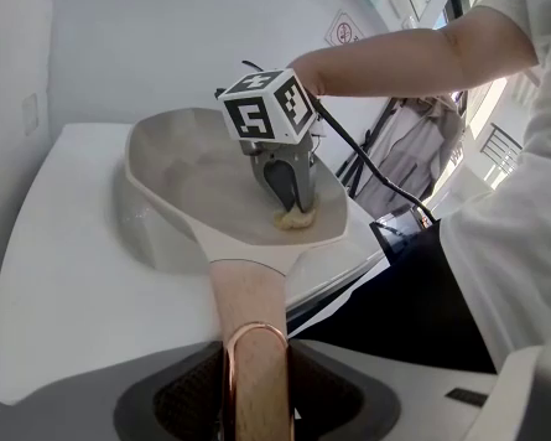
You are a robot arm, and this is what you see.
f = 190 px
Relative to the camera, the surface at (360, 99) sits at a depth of 0.628 meters.
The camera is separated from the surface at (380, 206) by 0.961 meters.
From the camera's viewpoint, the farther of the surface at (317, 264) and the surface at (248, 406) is the surface at (317, 264).
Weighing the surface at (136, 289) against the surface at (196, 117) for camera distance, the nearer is the surface at (136, 289).
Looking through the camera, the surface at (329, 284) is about 0.256 meters away.
